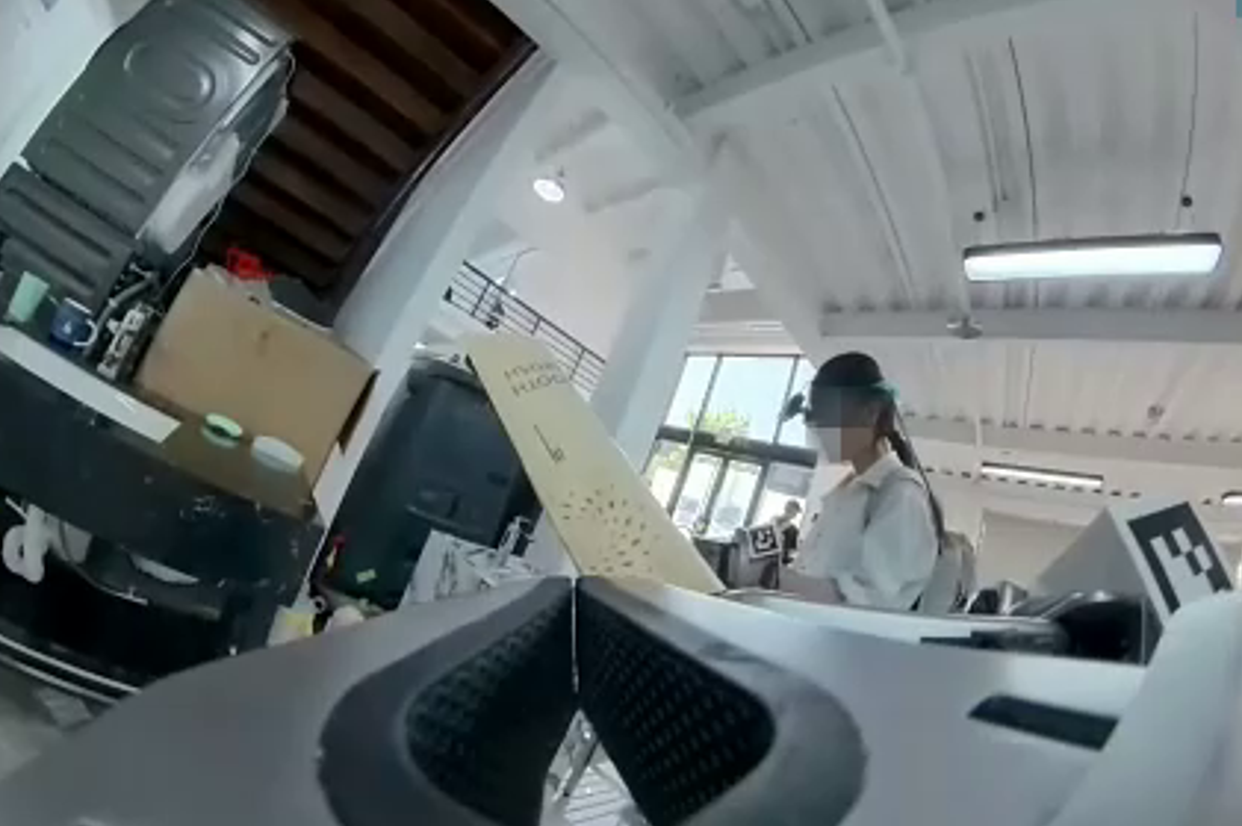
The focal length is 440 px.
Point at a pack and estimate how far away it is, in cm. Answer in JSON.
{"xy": [588, 485], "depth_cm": 16.6}
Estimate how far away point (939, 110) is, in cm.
133.9
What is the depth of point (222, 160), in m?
1.16
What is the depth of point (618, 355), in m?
1.85
